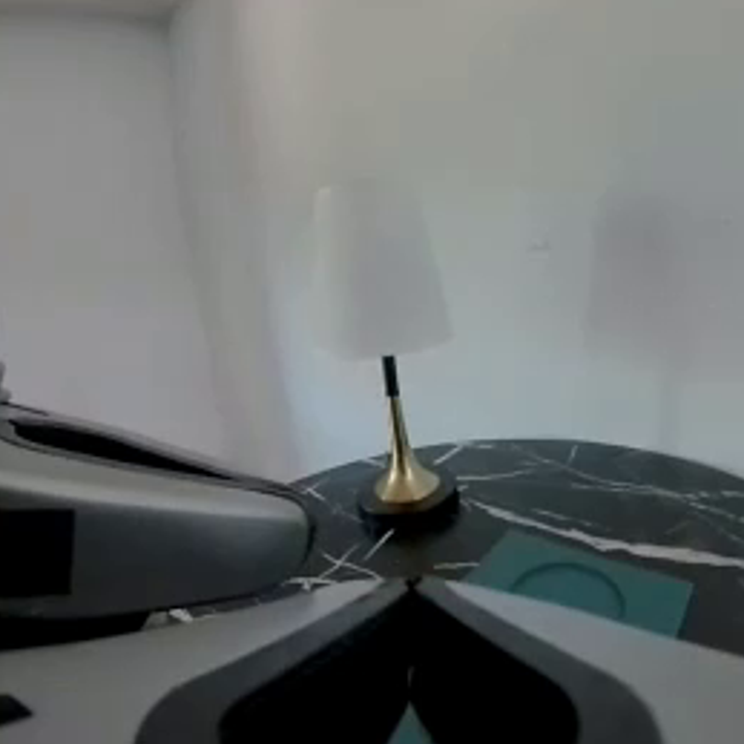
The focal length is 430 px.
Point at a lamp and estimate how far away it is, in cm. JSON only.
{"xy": [380, 308], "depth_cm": 42.2}
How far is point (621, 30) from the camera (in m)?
0.444
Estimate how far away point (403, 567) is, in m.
0.422
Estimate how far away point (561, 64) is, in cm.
50.8
